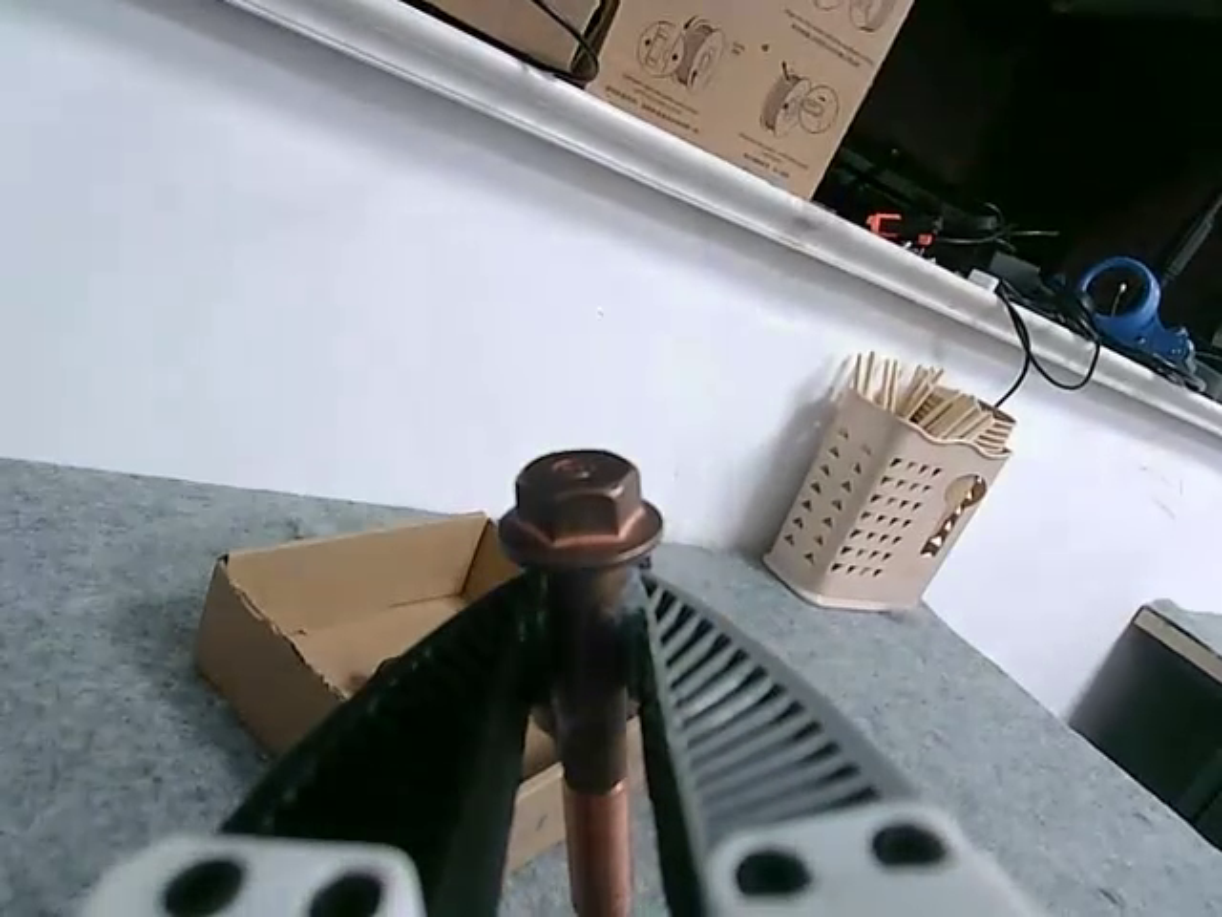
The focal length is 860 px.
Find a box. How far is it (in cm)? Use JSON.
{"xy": [760, 81], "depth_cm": 52.1}
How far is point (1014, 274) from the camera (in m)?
0.723
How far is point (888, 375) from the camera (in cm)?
66.5
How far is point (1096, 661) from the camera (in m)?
1.043
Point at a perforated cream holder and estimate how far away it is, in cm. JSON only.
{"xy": [884, 505], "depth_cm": 63.5}
